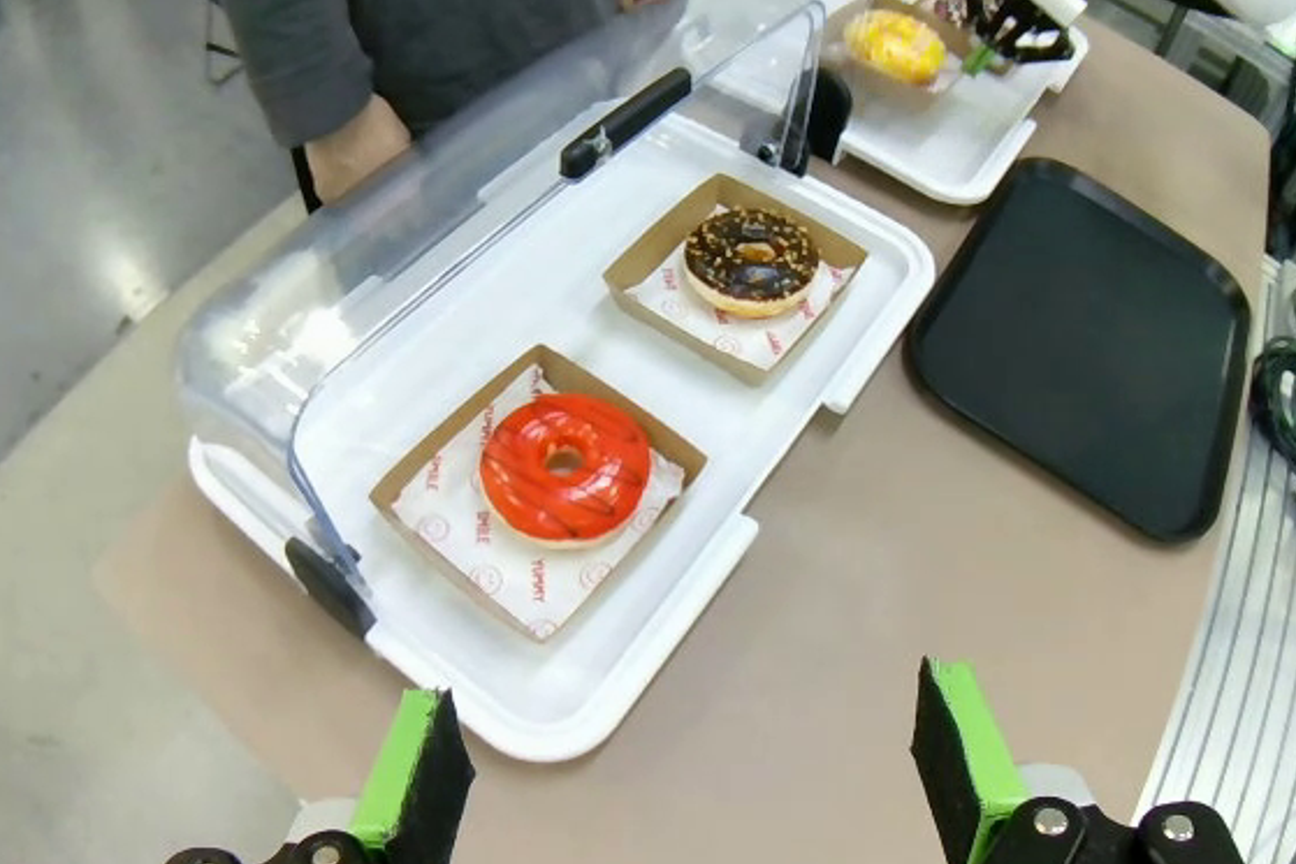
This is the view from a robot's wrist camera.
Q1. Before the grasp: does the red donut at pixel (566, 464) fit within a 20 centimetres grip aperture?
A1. yep

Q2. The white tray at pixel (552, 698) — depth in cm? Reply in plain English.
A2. Looks like 41.8 centimetres.

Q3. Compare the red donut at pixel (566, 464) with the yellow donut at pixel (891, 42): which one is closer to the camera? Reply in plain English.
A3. Closer: the red donut

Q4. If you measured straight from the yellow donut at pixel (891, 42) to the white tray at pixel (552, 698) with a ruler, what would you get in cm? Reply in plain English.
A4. roughly 61.8 centimetres

